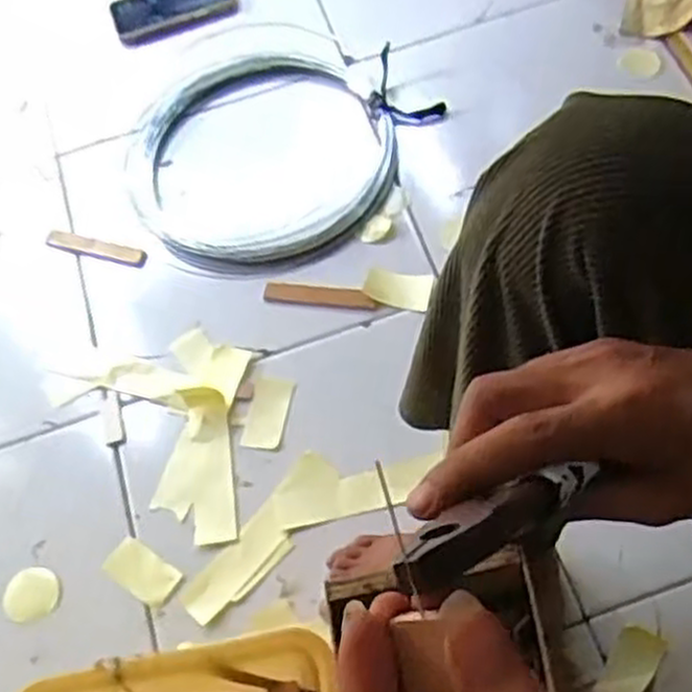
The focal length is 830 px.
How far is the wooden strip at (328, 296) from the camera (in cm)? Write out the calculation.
Endpoints: (263, 292), (377, 302)
Real size ≈ 13.4 cm
Size in the image = √((377 - 263)² + (302 - 292)²) = 114 px
Depth = focal length × real size / size in the image = 830 × 13.4 / 114 = 97.6 cm
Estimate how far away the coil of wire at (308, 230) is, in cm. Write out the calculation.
Endpoints: (144, 119), (446, 117)
Real size ≈ 39.1 cm
Size in the image = √((446 - 144)² + (119 - 117)²) = 302 px
Depth = focal length × real size / size in the image = 830 × 39.1 / 302 = 107.5 cm
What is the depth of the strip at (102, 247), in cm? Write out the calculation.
Endpoints: (45, 239), (146, 261)
Real size ≈ 12.8 cm
Size in the image = √((146 - 45)² + (261 - 239)²) = 103 px
Depth = focal length × real size / size in the image = 830 × 12.8 / 103 = 103.1 cm
